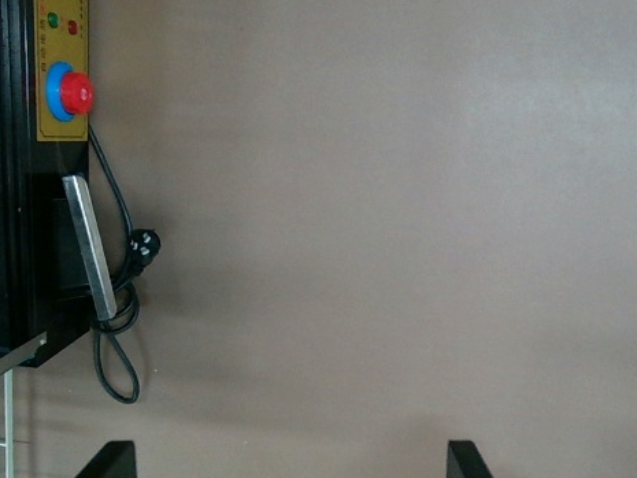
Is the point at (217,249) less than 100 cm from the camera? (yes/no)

Yes

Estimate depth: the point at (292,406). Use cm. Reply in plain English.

The point at (292,406) has a depth from the camera of 66.1 cm.

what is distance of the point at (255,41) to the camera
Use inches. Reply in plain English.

In this image, the depth of the point at (255,41) is roughly 23.2 in.

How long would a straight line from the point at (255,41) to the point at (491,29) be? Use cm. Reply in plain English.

Between the point at (255,41) and the point at (491,29), the distance is 25.3 cm.

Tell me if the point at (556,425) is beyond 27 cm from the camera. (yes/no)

Yes

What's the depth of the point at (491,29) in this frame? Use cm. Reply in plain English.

The point at (491,29) has a depth from the camera of 56.1 cm.

